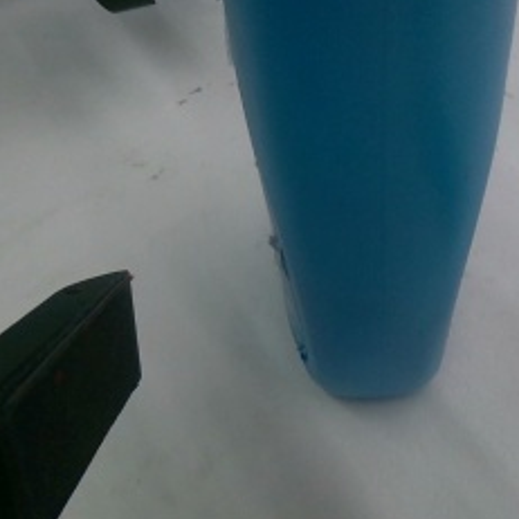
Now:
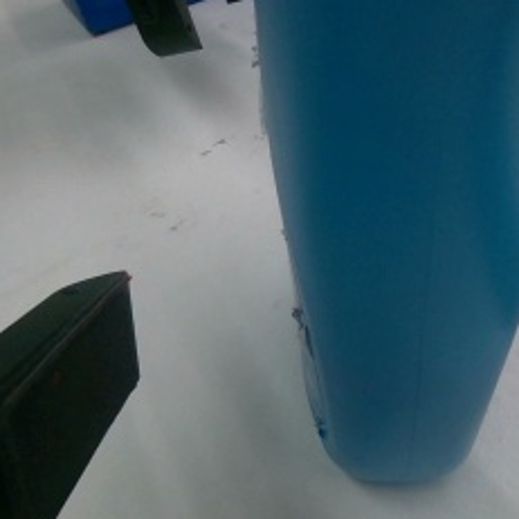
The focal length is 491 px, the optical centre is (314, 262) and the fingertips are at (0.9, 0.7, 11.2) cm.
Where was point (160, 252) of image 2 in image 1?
[144, 200]
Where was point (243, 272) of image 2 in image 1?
[226, 216]
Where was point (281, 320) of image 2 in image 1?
[265, 257]
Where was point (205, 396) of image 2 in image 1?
[196, 332]
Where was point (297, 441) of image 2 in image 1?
[283, 368]
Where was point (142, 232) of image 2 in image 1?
[123, 182]
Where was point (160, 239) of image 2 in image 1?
[142, 187]
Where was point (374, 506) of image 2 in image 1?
[353, 419]
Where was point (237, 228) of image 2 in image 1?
[217, 173]
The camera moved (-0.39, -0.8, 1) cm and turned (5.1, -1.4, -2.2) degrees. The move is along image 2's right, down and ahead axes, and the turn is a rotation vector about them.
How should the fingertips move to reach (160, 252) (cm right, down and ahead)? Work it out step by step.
Same point in image 1: (144, 200)
Lens distortion: small
With the camera's turn undone = (144, 200) rotated by (-5.1, 1.4, 2.2) degrees = (160, 238)
Disparity in y = 238 - 252 = -14 px
Pixels from centre = 238 - 262 = -24 px
Depth = (focal length * move down - pixels from centre * move ahead) / disparity = (491 * (-0.8) - (-24) * 1) / (-14) = (-392.8 - (-24)) / (-14) = -368.8 / (-14) = 26.3 cm
Right of the camera = (x - centre x) * depth / focal length = (160 - 314) * 26.3 / 491 = -8.2 cm
Down from the camera = (y - centre y) * depth / focal length = (252 - 262) * 26.3 / 491 = -0.5 cm
Offset = (right, down, depth) - fingertips = (-8.2, -0.5, 26.3) - (0.9, 0.7, 11.2) = (-9.1, -1.2, 15.1) cm
Between the fingers? no
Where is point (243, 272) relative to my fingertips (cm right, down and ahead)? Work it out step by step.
Same point in image 1: (226, 216)
Lens distortion: small
With the camera's turn undone = (226, 216) rotated by (-5.1, 1.4, 2.2) degrees = (240, 257)
Disparity in y = 257 - 272 = -15 px
Pixels from centre = 257 - 262 = -5 px
Depth = (focal length * move down - pixels from centre * move ahead) / disparity = (491 * (-0.8) - (-5) * 1) / (-15) = (-392.8 - (-5)) / (-15) = -387.8 / (-15) = 25.9 cm
Right of the camera = (x - centre x) * depth / focal length = (243 - 314) * 25.9 / 491 = -3.7 cm
Down from the camera = (y - centre y) * depth / focal length = (272 - 262) * 25.9 / 491 = 0.5 cm
Offset = (right, down, depth) - fingertips = (-3.7, 0.5, 25.9) - (0.9, 0.7, 11.2) = (-4.6, -0.2, 14.7) cm
Between the fingers? no
